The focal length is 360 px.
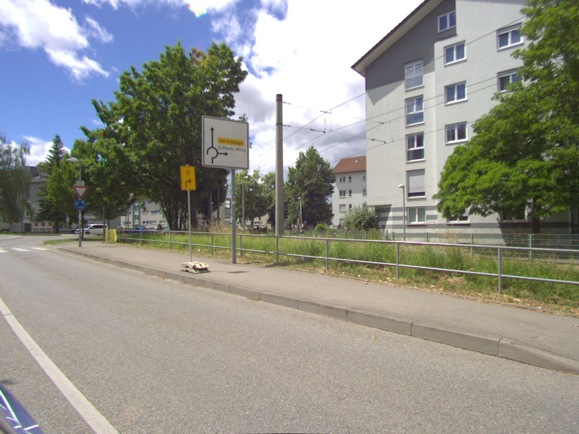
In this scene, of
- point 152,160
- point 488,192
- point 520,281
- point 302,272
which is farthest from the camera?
point 152,160

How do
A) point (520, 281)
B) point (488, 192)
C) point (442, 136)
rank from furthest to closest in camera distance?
1. point (442, 136)
2. point (488, 192)
3. point (520, 281)

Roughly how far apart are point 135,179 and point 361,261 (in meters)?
20.0

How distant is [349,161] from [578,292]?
70.7m

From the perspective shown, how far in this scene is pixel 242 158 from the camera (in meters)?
11.4

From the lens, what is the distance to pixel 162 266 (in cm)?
1118

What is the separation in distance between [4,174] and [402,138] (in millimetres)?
63602

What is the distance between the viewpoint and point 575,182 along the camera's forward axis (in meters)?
15.0

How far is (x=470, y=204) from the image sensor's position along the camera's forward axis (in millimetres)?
17134

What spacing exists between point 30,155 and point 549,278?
76034mm

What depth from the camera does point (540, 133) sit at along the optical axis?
15934 mm

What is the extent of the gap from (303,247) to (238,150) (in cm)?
361

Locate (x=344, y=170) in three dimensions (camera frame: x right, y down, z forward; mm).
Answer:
(10782, -8922, 71179)

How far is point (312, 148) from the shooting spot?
207 ft

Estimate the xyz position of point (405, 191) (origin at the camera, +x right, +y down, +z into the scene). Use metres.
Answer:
(8.81, -1.90, 27.40)

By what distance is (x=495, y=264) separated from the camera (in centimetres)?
743

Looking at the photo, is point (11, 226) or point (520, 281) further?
point (11, 226)

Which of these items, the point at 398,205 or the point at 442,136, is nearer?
the point at 442,136

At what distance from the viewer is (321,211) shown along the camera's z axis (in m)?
51.2

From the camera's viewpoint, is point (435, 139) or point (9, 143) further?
point (9, 143)

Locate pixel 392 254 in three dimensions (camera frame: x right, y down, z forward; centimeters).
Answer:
(256, 92, 901)

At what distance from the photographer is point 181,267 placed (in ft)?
34.6

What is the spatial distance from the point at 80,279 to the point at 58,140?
203 feet
